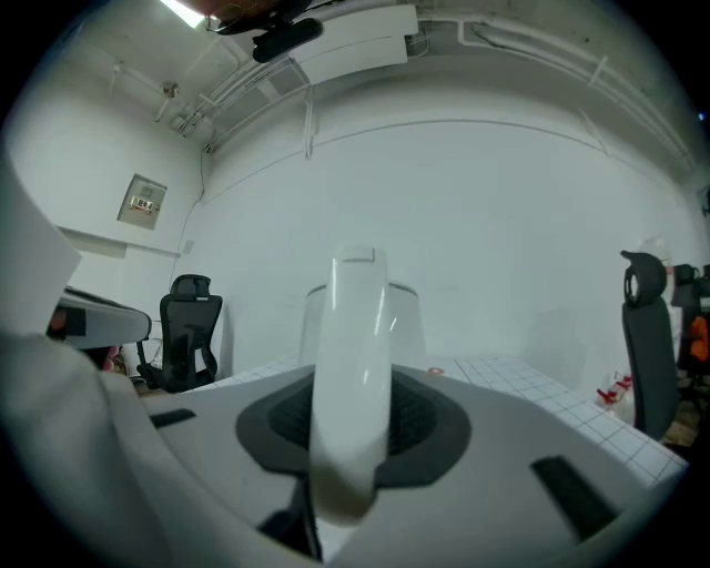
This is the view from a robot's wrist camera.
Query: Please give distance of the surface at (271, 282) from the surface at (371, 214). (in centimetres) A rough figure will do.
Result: My estimate is 70 centimetres.
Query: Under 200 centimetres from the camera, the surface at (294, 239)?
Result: Yes.
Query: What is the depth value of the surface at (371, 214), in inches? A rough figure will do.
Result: The surface at (371, 214) sits about 31 inches away.
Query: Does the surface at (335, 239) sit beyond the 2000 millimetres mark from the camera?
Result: No.
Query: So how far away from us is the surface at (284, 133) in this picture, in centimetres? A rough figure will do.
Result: About 110 centimetres.
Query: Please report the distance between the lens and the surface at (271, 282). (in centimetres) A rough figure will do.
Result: I'd say 96 centimetres.
